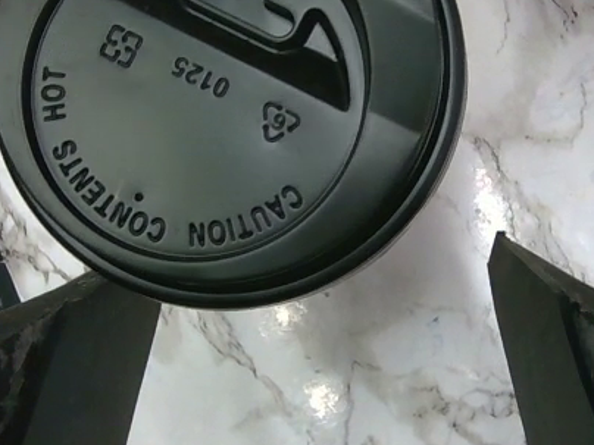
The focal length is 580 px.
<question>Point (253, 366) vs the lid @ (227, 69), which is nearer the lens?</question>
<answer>The lid @ (227, 69) is nearer the lens.</answer>
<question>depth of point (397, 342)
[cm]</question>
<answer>Depth: 22.6 centimeters.</answer>
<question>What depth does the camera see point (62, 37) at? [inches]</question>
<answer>About 4.0 inches from the camera.</answer>
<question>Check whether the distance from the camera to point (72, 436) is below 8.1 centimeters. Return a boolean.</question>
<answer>false</answer>
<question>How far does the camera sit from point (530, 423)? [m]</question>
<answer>I'd say 0.120 meters.</answer>
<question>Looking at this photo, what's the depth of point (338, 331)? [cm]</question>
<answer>It's 22.9 centimeters away.</answer>
